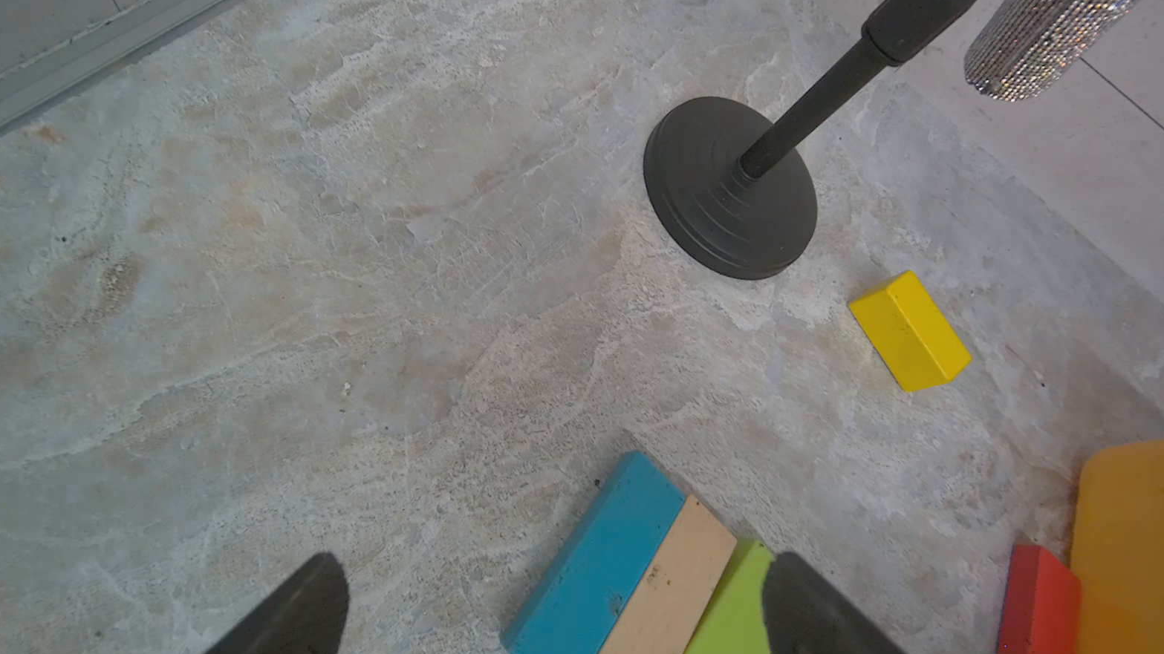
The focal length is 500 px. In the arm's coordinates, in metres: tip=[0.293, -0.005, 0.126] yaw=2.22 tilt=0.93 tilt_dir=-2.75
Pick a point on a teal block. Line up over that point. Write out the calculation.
Teal block: at (555, 638)
Going straight down, the gripper lands at: (463, 543)
Offset right in the image ≈ 0.032 m
Offset up in the image ≈ -0.028 m
Image right, in the arm's axes = (cos(yaw), sin(yaw)) = (cos(2.22), sin(2.22)) = (-0.605, 0.797)
Image up, in the arm's axes = (-sin(yaw), cos(yaw)) = (-0.797, -0.605)
Move = offset right · image right + offset up · image up = 0.032 · (-0.605, 0.797) + (-0.028) · (-0.797, -0.605) = (0.003, 0.042) m
Target = tip + move = (0.293, -0.005) + (0.003, 0.042) = (0.296, 0.037) m
Length of the move = √(0.003² + 0.042²) = 0.042 m
Lined up already (within 0.02 m)? 0.042 ≥ 0.02, so no
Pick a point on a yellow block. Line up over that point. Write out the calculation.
Yellow block: at (911, 334)
Going straight down, the gripper lands at: (463, 543)
Offset right in the image ≈ 0.232 m
Offset up in the image ≈ 0.094 m
Image right, in the arm's axes = (cos(yaw), sin(yaw)) = (cos(2.22), sin(2.22)) = (-0.605, 0.797)
Image up, in the arm's axes = (-sin(yaw), cos(yaw)) = (-0.797, -0.605)
Move = offset right · image right + offset up · image up = 0.232 · (-0.605, 0.797) + 0.094 · (-0.797, -0.605) = (-0.215, 0.128) m
Target = tip + move = (0.293, -0.005) + (-0.215, 0.128) = (0.078, 0.123) m
Length of the move = √((-0.215)² + 0.128²) = 0.250 m
Lined up already (within 0.02 m)? 0.250 ≥ 0.02, so no
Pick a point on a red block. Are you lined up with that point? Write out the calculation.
Red block: at (1040, 600)
Going straight down, the gripper lands at: (463, 543)
Offset right in the image ≈ 0.291 m
Offset up in the image ≈ -0.028 m
Image right, in the arm's axes = (cos(yaw), sin(yaw)) = (cos(2.22), sin(2.22)) = (-0.605, 0.797)
Image up, in the arm's axes = (-sin(yaw), cos(yaw)) = (-0.797, -0.605)
Move = offset right · image right + offset up · image up = 0.291 · (-0.605, 0.797) + (-0.028) · (-0.797, -0.605) = (-0.154, 0.249) m
Target = tip + move = (0.293, -0.005) + (-0.154, 0.249) = (0.139, 0.244) m
Length of the move = √((-0.154)² + 0.249²) = 0.293 m
Lined up (within 0.02 m)? 0.293 ≥ 0.02, so no
